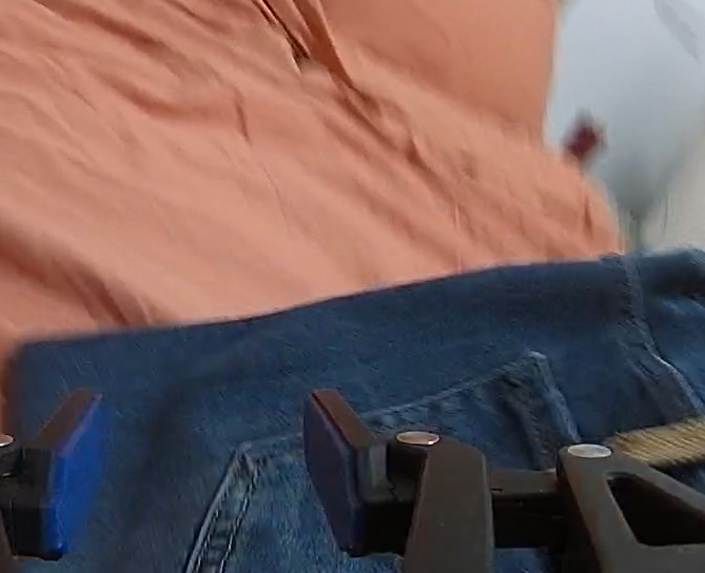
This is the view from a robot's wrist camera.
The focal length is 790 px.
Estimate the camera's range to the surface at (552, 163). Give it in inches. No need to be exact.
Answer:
The surface at (552, 163) sits about 46 in away.
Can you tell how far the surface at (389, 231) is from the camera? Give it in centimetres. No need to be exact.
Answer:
Roughly 63 cm from the viewpoint.
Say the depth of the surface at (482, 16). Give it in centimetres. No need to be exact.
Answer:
Looks like 117 cm.
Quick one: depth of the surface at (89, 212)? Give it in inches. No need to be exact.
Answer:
The depth is 15 in.
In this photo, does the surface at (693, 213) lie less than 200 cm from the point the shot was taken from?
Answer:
Yes.
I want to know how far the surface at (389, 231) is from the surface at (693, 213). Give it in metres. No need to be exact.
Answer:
Straight line: 1.29 m.
